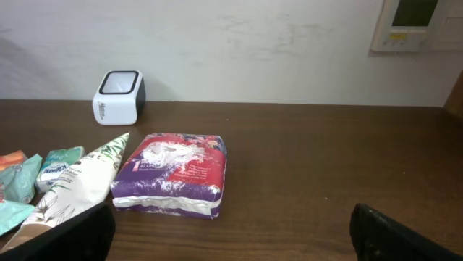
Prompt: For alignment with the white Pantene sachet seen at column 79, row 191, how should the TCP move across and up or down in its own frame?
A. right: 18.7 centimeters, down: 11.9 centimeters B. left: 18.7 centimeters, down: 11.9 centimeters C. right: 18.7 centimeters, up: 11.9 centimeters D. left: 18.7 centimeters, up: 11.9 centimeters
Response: B. left: 18.7 centimeters, down: 11.9 centimeters

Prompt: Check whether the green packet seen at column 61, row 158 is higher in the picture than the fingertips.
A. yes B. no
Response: A. yes

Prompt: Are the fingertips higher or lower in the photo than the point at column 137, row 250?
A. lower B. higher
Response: B. higher

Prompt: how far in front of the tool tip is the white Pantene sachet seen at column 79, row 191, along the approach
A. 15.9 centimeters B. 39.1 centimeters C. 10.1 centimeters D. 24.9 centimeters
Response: A. 15.9 centimeters

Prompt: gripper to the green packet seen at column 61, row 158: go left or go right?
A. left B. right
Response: A. left

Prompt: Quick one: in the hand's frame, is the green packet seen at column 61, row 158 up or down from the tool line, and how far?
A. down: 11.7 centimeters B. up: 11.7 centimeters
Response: A. down: 11.7 centimeters

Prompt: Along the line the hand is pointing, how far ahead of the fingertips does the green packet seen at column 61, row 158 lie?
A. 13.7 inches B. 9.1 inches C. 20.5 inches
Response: B. 9.1 inches

